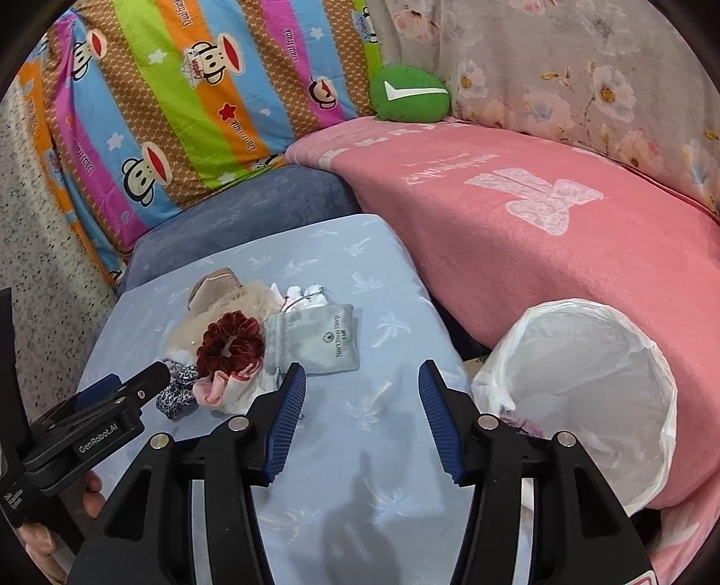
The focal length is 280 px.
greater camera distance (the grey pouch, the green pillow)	the green pillow
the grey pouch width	9.3 centimeters
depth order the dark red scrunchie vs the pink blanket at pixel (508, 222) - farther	the pink blanket
